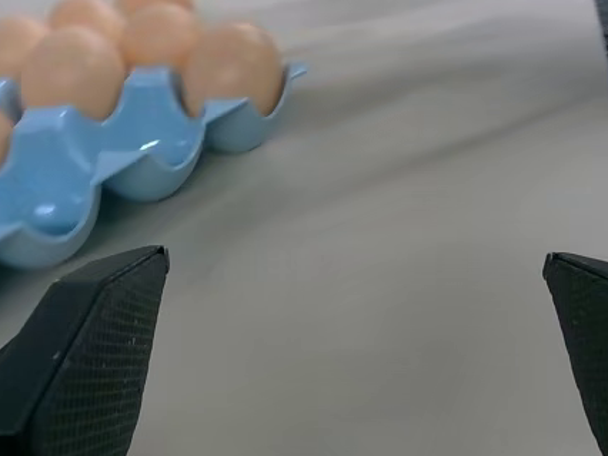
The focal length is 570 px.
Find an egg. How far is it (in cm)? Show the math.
Pixel: (76, 67)
Edge pixels: (27, 61), (123, 80)
Size in pixels = √((123 − 27)² + (80 − 61)²) = 98 px
Actual size ≈ 3.7 cm
Depth = focal length × actual size ÷ size in pixels = 570 × 3.7 ÷ 98 = 21.5 cm
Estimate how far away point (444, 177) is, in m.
0.234
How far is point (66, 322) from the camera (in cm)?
6.8
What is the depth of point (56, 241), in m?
0.186
